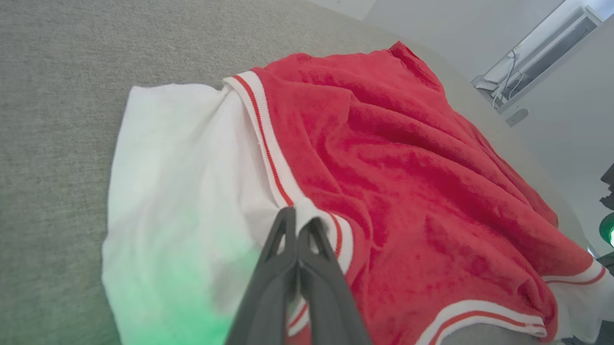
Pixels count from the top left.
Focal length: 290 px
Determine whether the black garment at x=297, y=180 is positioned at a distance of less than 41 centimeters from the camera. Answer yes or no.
This image doesn't seem to have a black garment in it.

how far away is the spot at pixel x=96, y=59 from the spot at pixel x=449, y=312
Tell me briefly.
Estimated: 23.4 centimeters.

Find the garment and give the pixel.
x=399, y=187

